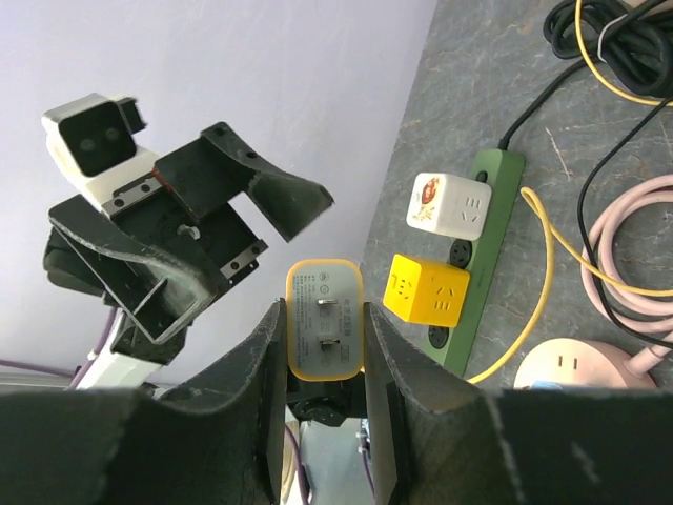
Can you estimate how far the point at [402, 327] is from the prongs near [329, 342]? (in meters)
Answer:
My estimate is 0.465 meters.
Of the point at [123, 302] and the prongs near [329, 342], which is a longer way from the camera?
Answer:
The farther one is the point at [123, 302].
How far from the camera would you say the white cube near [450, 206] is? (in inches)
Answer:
Approximately 15.2 inches.
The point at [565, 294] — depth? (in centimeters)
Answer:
Looks like 33.9 centimeters.
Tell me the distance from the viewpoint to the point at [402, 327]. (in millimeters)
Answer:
Approximately 585 millimeters.
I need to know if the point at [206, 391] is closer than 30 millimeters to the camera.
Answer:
no
